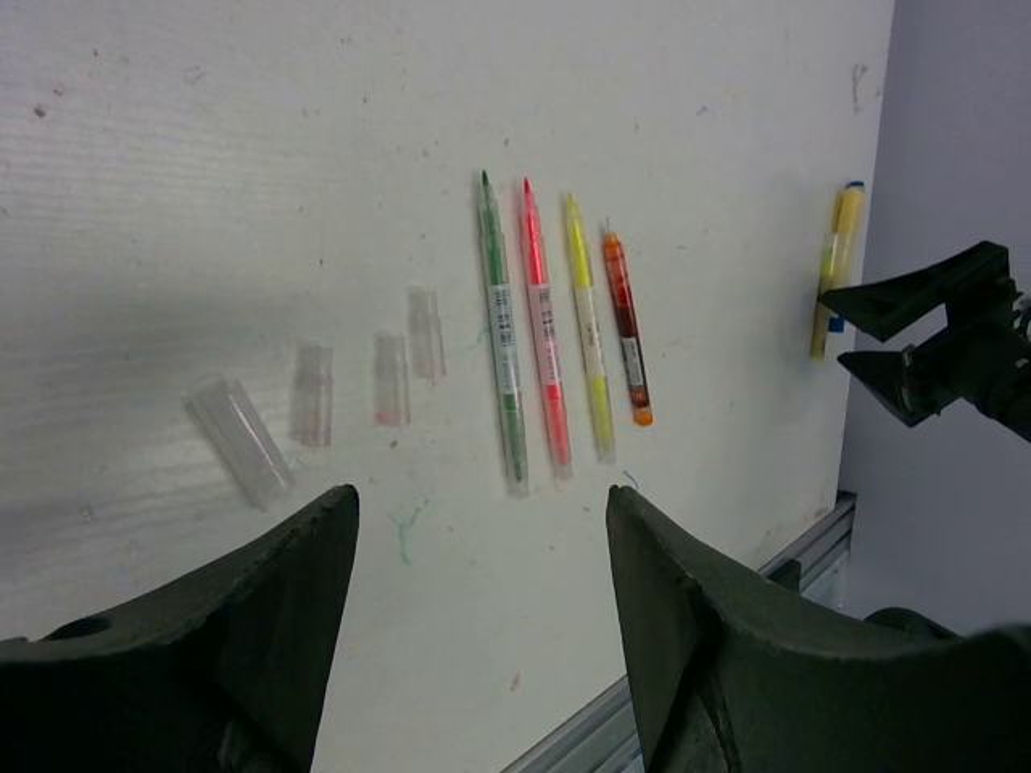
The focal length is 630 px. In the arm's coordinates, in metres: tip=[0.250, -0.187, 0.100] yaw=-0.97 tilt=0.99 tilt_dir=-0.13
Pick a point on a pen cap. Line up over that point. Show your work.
Pen cap: pixel (219, 406)
Where the gripper would land: (298, 429)
Error right in the image ≈ -0.026 m
Error up in the image ≈ 0.012 m
Image right, in the arm's axes = (cos(yaw), sin(yaw)) = (cos(-0.97), sin(-0.97)) = (0.565, -0.825)
Image up, in the arm's axes = (-sin(yaw), cos(yaw)) = (0.825, 0.565)
Move = error right · image right + error up · image up = -0.026 · (0.565, -0.825) + 0.012 · (0.825, 0.565) = (-0.005, 0.028) m
New position = tip + move = (0.250, -0.187) + (-0.005, 0.028) = (0.245, -0.159) m
Length of the move = √((-0.005)² + 0.028²) = 0.028 m
Lined up before the move (within 0.02 m)? 0.028 ≥ 0.02, so no
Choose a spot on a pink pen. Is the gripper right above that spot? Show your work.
Pink pen: pixel (538, 290)
Where the gripper would land: (298, 429)
Error right in the image ≈ 0.112 m
Error up in the image ≈ 0.047 m
Image right, in the arm's axes = (cos(yaw), sin(yaw)) = (cos(-0.97), sin(-0.97)) = (0.565, -0.825)
Image up, in the arm's axes = (-sin(yaw), cos(yaw)) = (0.825, 0.565)
Move = error right · image right + error up · image up = 0.112 · (0.565, -0.825) + 0.047 · (0.825, 0.565) = (0.102, -0.066) m
New position = tip + move = (0.250, -0.187) + (0.102, -0.066) = (0.352, -0.253) m
Length of the move = √(0.102² + (-0.066)²) = 0.121 m
Lined up (within 0.02 m)? 0.121 ≥ 0.02, so no
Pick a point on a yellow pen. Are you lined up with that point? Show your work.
Yellow pen: pixel (574, 226)
Where the gripper would land: (298, 429)
Error right in the image ≈ 0.139 m
Error up in the image ≈ 0.077 m
Image right, in the arm's axes = (cos(yaw), sin(yaw)) = (cos(-0.97), sin(-0.97)) = (0.565, -0.825)
Image up, in the arm's axes = (-sin(yaw), cos(yaw)) = (0.825, 0.565)
Move = error right · image right + error up · image up = 0.139 · (0.565, -0.825) + 0.077 · (0.825, 0.565) = (0.142, -0.071) m
New position = tip + move = (0.250, -0.187) + (0.142, -0.071) = (0.392, -0.258) m
Length of the move = √(0.142² + (-0.071)²) = 0.159 m
Lined up (within 0.02 m)? 0.159 ≥ 0.02, so no
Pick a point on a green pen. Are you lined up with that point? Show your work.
Green pen: pixel (492, 240)
Where the gripper would land: (298, 429)
Error right in the image ≈ 0.085 m
Error up in the image ≈ 0.067 m
Image right, in the arm's axes = (cos(yaw), sin(yaw)) = (cos(-0.97), sin(-0.97)) = (0.565, -0.825)
Image up, in the arm's axes = (-sin(yaw), cos(yaw)) = (0.825, 0.565)
Move = error right · image right + error up · image up = 0.085 · (0.565, -0.825) + 0.067 · (0.825, 0.565) = (0.103, -0.032) m
New position = tip + move = (0.250, -0.187) + (0.103, -0.032) = (0.353, -0.219) m
Length of the move = √(0.103² + (-0.032)²) = 0.108 m
Lined up (within 0.02 m)? 0.108 ≥ 0.02, so no
